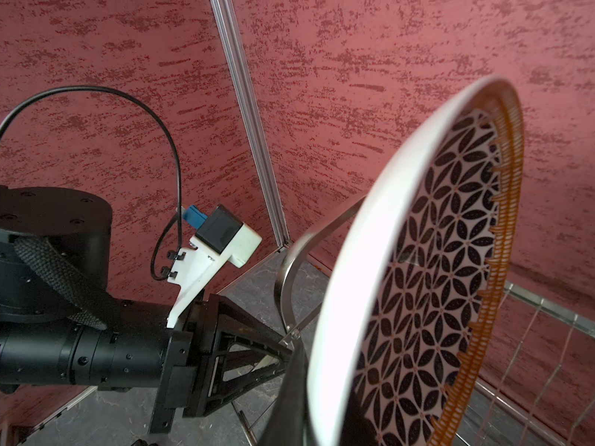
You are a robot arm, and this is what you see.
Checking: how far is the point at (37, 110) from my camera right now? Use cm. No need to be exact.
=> around 43 cm
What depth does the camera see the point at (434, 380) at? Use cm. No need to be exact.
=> around 18 cm
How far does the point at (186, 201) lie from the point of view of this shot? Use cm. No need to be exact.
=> around 64 cm
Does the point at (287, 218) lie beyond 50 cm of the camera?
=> yes
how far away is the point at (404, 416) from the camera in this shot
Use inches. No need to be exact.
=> around 6 in
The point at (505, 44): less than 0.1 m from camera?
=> no
